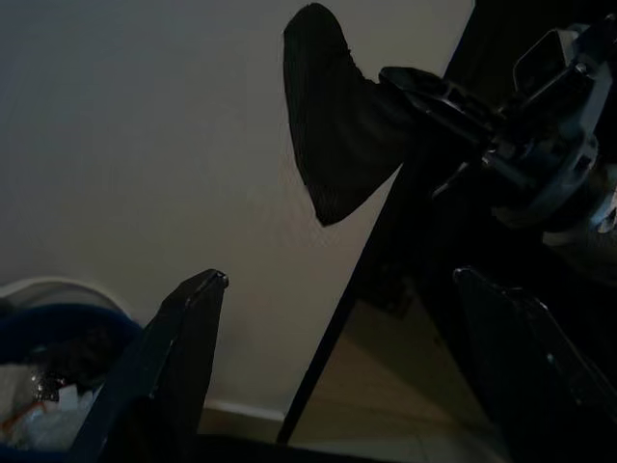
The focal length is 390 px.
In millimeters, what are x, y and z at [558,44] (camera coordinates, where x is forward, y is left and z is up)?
(214, -136, 101)

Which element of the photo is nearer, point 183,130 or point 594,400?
point 594,400

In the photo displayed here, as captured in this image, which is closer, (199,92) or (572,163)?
(572,163)

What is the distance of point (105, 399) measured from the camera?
6.6 centimetres

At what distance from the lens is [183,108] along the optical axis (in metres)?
0.631

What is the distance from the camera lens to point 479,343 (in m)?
0.097

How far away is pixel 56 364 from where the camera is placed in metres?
0.679

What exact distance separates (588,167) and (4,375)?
2.634 feet

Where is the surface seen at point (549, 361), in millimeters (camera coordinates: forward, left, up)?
(72, -44, -25)

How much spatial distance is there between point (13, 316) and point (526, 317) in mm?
804

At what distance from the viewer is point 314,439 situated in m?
0.951

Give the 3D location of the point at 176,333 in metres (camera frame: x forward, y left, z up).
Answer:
(0.075, 0.026, -0.020)

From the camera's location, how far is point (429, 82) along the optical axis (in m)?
0.184

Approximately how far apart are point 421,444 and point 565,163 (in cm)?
110.0

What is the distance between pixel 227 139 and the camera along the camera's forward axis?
660mm

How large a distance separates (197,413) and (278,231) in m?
0.674

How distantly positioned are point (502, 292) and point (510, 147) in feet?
0.494

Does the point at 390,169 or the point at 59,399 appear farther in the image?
the point at 59,399

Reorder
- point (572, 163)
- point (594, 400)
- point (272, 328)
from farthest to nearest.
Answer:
point (272, 328) > point (572, 163) > point (594, 400)

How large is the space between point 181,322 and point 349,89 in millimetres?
163

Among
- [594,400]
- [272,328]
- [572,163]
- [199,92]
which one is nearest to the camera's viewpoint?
[594,400]

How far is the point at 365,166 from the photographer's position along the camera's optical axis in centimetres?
21.3

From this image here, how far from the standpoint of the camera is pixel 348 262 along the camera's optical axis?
0.801 m
